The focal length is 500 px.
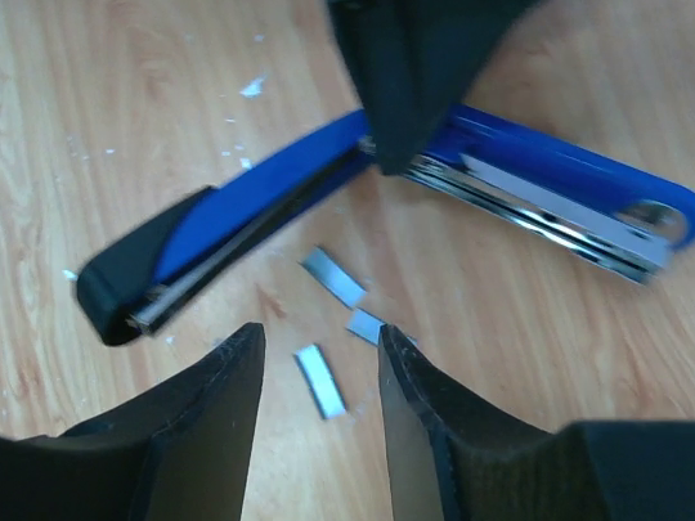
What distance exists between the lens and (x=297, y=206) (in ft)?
0.715

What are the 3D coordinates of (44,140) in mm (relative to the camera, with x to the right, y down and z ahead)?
(-172, -68, 281)

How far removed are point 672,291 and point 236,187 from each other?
0.209 metres

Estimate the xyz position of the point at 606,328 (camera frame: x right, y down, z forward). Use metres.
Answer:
(0.125, 0.033, 0.242)

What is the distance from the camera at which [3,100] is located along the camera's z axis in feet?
0.937

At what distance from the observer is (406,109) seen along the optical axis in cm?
20.1

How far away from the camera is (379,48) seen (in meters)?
0.188

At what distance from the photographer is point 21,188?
279 millimetres

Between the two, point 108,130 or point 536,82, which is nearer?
point 536,82

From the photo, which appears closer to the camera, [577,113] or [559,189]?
[559,189]

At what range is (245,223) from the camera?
196 mm

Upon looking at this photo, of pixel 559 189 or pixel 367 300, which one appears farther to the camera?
pixel 367 300

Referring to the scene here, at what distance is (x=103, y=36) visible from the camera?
28.3 centimetres

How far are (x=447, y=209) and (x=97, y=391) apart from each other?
0.209 m

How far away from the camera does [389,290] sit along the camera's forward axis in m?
0.254

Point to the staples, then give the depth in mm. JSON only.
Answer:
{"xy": [319, 382], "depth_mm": 252}

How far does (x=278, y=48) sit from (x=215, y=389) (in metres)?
0.226

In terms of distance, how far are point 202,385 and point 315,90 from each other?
0.206m
